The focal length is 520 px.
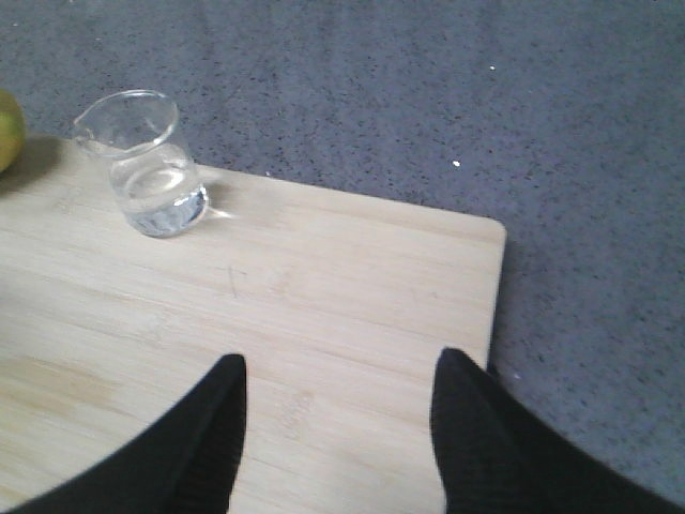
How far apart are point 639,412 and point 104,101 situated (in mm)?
283

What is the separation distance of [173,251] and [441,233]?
140mm

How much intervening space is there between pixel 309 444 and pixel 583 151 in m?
0.248

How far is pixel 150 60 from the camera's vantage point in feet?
1.423

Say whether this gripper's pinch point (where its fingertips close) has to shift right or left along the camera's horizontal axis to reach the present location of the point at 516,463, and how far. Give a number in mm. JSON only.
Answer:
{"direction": "right", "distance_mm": 23}

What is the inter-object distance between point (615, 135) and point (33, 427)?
357 mm

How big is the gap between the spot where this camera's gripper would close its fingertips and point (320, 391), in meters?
0.107

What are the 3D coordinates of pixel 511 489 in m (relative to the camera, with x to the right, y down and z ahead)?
(0.022, 0.033, 0.071)

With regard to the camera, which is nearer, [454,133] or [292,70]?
[454,133]

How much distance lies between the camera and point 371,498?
0.192m

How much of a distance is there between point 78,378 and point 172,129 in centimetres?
11.8

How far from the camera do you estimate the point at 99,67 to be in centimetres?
43.1

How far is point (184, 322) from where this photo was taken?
0.246m

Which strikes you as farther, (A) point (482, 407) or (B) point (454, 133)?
(B) point (454, 133)

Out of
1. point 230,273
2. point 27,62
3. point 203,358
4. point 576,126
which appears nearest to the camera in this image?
point 203,358

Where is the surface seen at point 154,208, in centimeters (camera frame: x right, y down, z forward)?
(-9.7, -1.9, 26.6)

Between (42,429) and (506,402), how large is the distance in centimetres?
20.3

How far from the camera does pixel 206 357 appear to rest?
233 mm

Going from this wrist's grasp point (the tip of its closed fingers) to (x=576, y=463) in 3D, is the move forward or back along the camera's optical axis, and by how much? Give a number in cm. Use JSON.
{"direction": "back", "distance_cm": 4.5}

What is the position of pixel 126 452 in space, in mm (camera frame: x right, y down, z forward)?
(-31, 30, 76)

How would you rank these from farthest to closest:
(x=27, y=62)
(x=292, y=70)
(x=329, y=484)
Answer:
1. (x=27, y=62)
2. (x=292, y=70)
3. (x=329, y=484)

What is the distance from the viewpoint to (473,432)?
0.089 m

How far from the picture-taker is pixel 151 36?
1.504 feet

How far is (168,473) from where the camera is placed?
0.070m

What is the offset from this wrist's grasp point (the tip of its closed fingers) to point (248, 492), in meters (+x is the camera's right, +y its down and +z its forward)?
(-0.037, 0.059, 0.078)

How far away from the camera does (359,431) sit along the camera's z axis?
20.8 centimetres

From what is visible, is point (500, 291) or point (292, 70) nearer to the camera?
point (500, 291)
